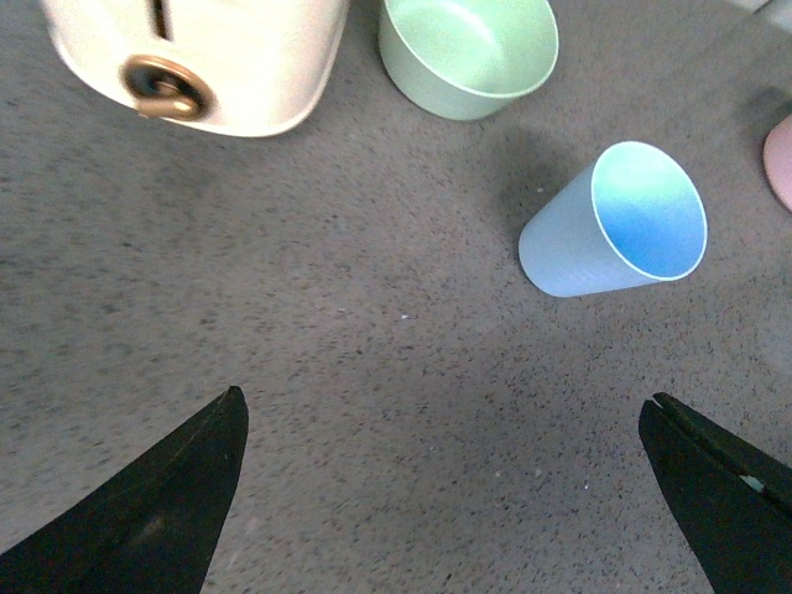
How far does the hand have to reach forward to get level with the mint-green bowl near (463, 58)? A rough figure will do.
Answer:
~31 cm
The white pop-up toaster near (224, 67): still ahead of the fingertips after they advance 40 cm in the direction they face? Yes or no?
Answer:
No
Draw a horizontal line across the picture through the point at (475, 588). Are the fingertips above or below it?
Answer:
Above
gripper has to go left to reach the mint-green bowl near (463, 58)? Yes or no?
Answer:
No
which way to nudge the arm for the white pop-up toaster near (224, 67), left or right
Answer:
Left
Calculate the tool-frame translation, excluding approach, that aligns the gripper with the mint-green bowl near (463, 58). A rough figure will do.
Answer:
Right: 4 cm; up: 5 cm
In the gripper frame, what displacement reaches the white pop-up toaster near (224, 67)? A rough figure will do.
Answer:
Left: 8 cm; up: 5 cm; forward: 15 cm
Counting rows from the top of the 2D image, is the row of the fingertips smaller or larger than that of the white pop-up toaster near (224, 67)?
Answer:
Larger
